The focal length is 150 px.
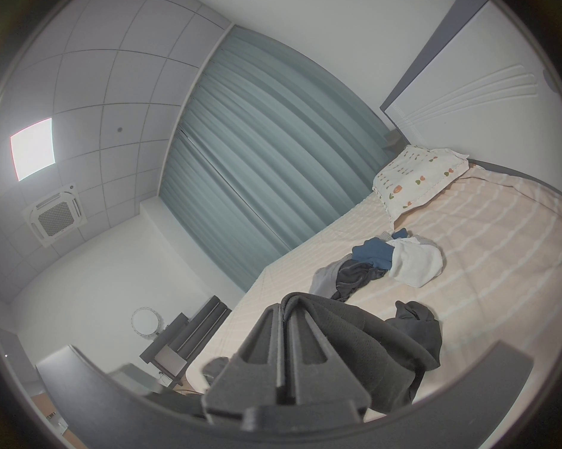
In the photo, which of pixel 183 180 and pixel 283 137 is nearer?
pixel 283 137

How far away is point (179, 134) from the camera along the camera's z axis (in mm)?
1940

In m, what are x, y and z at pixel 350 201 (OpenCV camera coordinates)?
(0.714, -0.237, 1.500)

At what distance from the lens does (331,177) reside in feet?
4.832

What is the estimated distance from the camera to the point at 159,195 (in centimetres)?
276.8

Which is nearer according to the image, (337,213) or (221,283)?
(337,213)

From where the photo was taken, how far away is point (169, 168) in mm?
2317

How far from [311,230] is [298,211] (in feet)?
0.893

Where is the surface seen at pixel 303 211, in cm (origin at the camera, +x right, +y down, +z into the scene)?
(26.1, -14.3, 174.2)

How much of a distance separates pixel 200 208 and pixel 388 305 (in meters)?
2.669

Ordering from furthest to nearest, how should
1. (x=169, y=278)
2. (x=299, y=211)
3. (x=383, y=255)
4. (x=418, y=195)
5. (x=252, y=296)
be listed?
(x=169, y=278) → (x=299, y=211) → (x=252, y=296) → (x=418, y=195) → (x=383, y=255)

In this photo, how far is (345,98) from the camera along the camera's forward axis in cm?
111.6

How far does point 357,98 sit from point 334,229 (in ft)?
4.027

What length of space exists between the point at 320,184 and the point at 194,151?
72.31 inches

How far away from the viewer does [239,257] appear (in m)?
2.518

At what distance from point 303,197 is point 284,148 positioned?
1.854 ft

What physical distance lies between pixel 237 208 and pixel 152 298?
2241 millimetres

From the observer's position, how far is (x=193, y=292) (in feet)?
8.454

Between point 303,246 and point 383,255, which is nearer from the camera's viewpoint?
point 383,255

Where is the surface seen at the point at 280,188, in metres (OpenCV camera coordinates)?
(-0.007, -0.410, 1.730)

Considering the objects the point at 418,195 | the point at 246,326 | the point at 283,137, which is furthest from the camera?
the point at 283,137

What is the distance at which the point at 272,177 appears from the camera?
1.706 m

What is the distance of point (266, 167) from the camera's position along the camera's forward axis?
168.3cm
